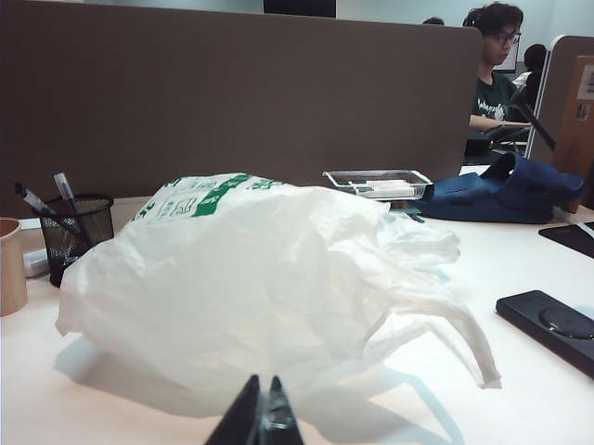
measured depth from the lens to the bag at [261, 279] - 33.0 centimetres
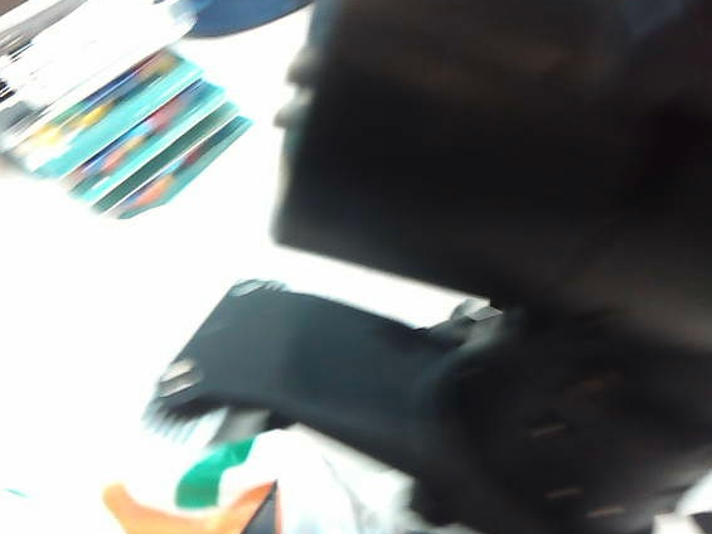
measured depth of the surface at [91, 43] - 37.8 centimetres
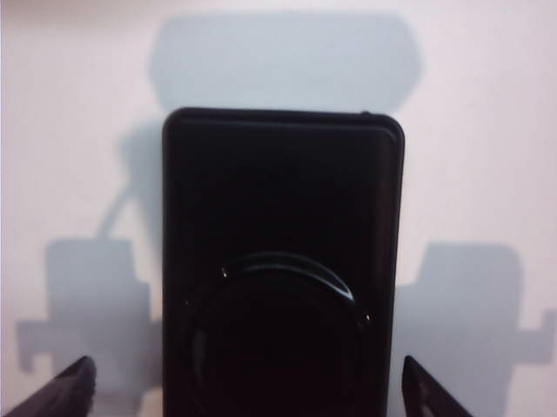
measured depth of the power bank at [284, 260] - 11.5 centimetres
